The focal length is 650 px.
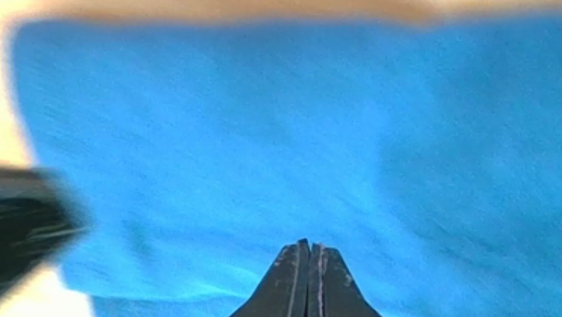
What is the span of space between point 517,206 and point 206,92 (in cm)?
9.5

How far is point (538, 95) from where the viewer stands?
0.167 meters

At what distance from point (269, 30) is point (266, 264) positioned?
74mm

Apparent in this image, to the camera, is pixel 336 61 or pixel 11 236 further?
pixel 336 61

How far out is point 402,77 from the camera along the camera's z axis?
0.584ft

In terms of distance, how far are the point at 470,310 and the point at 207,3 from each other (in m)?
0.120

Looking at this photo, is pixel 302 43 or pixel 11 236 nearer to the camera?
pixel 11 236

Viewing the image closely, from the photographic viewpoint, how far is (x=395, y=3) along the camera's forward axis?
0.582 ft

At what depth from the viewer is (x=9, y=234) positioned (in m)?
0.120

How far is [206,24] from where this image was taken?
0.198 meters

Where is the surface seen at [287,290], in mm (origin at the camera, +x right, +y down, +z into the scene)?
(1, 23, 110)

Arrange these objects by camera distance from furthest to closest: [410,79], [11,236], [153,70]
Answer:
[153,70], [410,79], [11,236]

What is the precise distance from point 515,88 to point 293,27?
0.209 ft

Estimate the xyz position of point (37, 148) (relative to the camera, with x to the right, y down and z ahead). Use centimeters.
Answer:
(-7.8, -0.3, 21.4)

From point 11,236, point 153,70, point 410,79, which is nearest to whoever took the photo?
point 11,236

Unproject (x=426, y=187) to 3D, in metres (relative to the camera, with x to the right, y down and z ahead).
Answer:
(0.042, 0.009, 0.184)

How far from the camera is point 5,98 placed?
23.7 cm

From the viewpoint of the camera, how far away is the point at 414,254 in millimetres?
191

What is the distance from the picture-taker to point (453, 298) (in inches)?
7.49

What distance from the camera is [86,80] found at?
0.205 m

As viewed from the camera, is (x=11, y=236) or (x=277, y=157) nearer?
(x=11, y=236)

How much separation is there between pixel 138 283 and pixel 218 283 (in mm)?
29

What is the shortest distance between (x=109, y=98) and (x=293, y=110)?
2.32 inches
